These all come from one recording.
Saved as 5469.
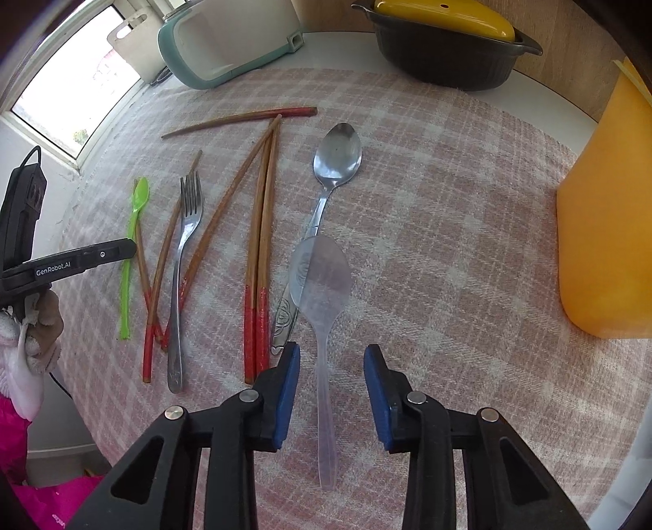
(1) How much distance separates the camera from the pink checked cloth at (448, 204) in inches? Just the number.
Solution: 5.7
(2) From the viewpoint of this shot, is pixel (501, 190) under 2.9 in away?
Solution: No.
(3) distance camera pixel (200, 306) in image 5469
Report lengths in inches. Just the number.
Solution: 6.5
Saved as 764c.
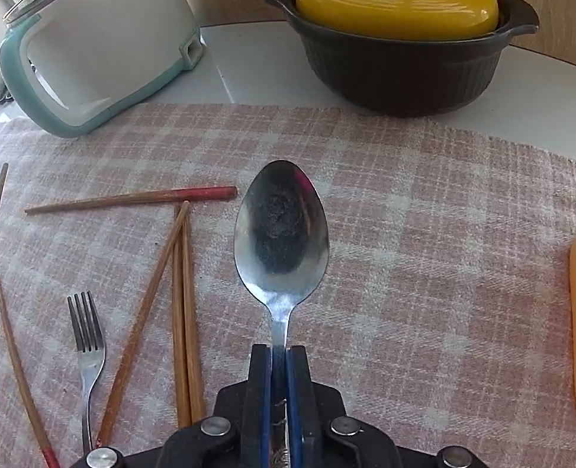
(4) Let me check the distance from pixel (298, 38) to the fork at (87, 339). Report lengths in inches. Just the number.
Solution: 12.7
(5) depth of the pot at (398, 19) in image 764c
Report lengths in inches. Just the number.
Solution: 6.9
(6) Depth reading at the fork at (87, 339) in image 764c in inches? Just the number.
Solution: 8.0
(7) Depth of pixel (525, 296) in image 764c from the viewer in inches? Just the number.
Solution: 6.5
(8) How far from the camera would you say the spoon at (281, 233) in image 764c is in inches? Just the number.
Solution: 5.2
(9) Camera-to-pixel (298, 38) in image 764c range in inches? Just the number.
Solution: 12.8
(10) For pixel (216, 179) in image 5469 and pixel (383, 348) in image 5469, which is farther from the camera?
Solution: pixel (216, 179) in image 5469
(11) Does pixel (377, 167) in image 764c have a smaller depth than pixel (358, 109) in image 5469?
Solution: No.
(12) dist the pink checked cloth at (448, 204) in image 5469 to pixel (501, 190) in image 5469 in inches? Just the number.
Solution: 1.9
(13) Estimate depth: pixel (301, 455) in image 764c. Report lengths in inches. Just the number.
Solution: 2.7
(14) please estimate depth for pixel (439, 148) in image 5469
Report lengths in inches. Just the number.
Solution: 6.1
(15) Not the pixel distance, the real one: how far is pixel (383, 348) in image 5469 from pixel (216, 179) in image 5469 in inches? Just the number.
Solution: 7.4
